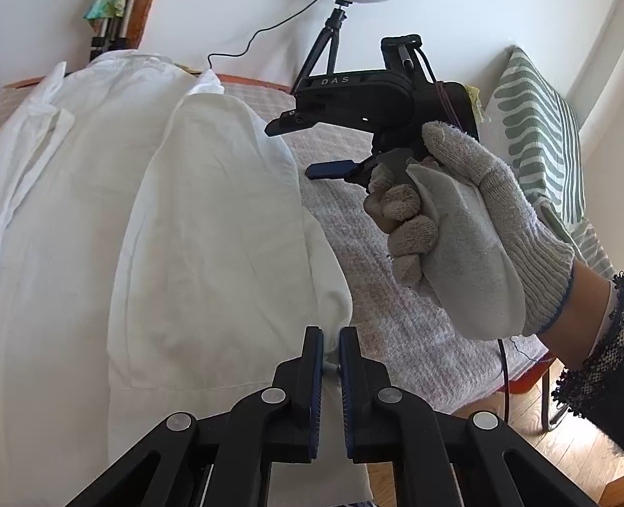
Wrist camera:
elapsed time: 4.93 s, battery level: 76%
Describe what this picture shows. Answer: A gripper reaches toward a white garment laid out on a bed, while a gloved hand on the right holds another black handheld gripper device.
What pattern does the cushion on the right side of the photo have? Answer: It has green and white stripes.
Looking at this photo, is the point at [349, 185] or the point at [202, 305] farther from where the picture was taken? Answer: The point at [349, 185]
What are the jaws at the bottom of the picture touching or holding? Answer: White fabric
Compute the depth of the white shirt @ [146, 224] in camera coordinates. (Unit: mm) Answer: Around 177 mm
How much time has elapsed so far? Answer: The elapsed time is 4.93 s.
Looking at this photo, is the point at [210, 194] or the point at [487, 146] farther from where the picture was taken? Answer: The point at [487, 146]
